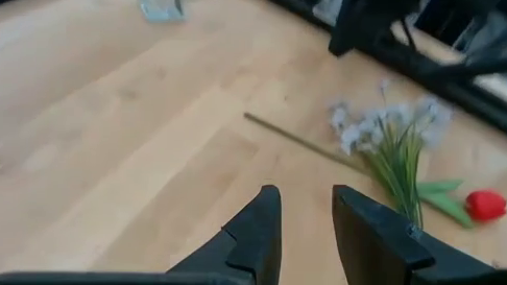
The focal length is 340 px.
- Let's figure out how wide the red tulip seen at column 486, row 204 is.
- 44 mm
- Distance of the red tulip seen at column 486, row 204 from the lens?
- 389 mm
